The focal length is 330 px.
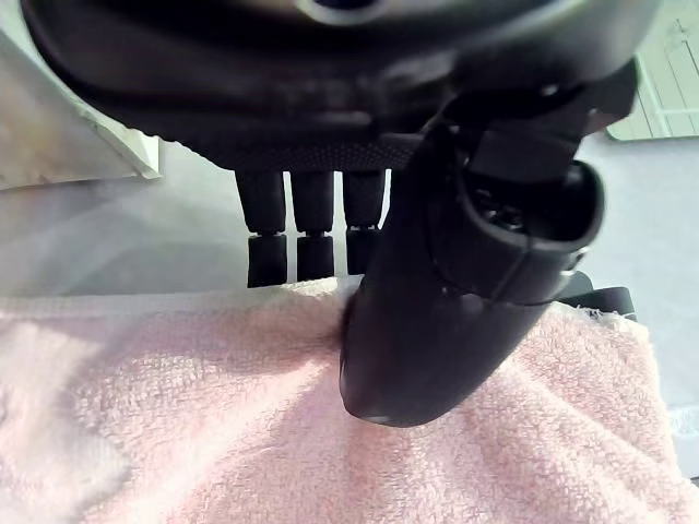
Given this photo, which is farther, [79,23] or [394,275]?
[394,275]

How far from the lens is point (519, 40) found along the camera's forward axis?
4.2 cm

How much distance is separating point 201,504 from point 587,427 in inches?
4.53

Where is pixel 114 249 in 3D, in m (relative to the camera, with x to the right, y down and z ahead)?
(-0.141, -0.014, 0.186)

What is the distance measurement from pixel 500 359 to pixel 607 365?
0.060 metres

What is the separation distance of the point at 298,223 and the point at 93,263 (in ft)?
0.443

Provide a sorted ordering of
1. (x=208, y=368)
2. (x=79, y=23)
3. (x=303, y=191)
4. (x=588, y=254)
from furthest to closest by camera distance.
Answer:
1. (x=588, y=254)
2. (x=303, y=191)
3. (x=208, y=368)
4. (x=79, y=23)

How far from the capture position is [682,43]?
0.231 metres

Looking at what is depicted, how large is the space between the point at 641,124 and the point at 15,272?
385mm

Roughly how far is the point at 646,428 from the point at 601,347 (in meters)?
0.026

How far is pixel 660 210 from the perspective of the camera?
0.216 metres

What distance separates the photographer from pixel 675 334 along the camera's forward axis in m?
0.196

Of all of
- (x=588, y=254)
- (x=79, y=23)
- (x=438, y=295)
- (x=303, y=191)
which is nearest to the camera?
(x=79, y=23)

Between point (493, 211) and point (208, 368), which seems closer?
point (493, 211)

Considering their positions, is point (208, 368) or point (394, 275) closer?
point (394, 275)

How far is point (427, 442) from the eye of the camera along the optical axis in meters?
0.099

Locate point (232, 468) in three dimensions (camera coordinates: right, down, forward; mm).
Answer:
(-39, 56, 97)

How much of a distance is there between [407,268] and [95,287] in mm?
193

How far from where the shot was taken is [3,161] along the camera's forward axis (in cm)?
16.5

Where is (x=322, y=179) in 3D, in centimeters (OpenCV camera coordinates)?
(-1.6, -3.4, 12.1)

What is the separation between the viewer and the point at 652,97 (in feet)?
0.733

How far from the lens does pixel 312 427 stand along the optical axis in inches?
3.99

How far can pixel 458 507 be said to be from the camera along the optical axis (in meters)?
0.096
